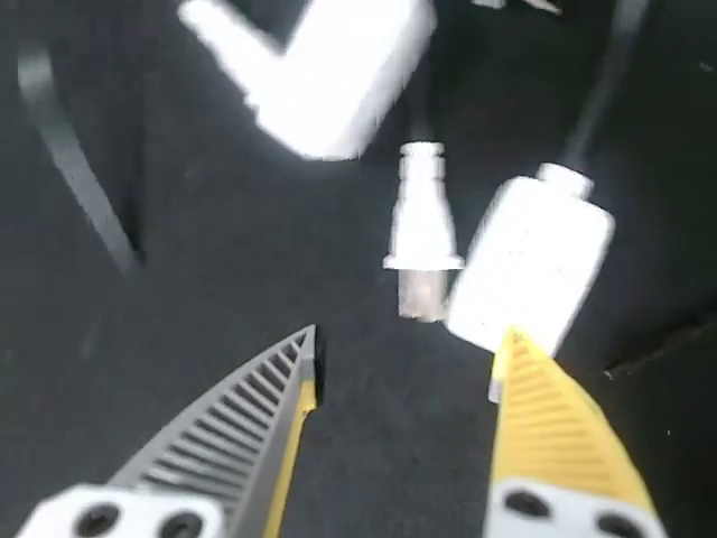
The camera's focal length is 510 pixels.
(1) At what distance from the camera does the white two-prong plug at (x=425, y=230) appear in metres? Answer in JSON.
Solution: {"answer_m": 0.152}
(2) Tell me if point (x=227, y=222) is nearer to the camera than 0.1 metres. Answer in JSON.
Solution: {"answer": false}
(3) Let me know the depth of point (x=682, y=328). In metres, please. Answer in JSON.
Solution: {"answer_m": 0.159}
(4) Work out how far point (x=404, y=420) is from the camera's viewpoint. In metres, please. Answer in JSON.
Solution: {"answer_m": 0.179}
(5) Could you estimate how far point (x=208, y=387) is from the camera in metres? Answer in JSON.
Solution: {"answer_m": 0.188}
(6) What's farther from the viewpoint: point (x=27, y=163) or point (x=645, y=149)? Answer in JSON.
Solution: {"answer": "point (x=27, y=163)"}
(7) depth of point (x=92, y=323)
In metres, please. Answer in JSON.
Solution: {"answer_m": 0.190}
